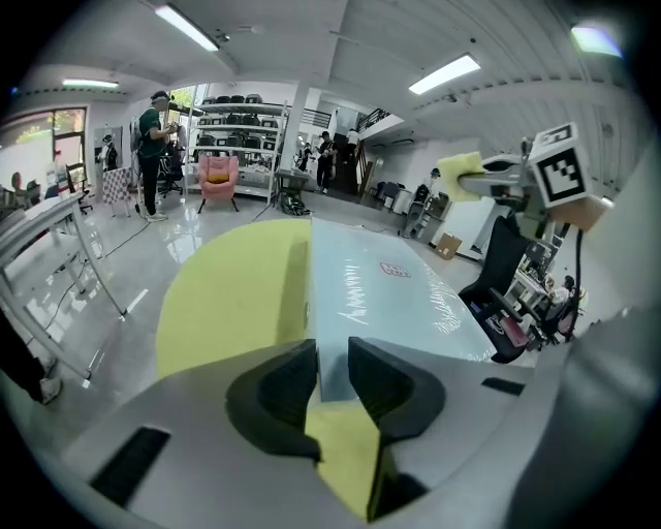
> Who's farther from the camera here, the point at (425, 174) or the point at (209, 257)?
I'd go with the point at (425, 174).
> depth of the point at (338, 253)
Approximately 22.6cm.
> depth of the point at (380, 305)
The camera is 15.9cm from the point at (380, 305).
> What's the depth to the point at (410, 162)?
The point at (410, 162) sits about 413.6cm away.
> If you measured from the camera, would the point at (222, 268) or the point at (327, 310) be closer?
Going with the point at (327, 310).
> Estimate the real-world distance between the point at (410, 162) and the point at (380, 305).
Around 572.1cm, point to point.
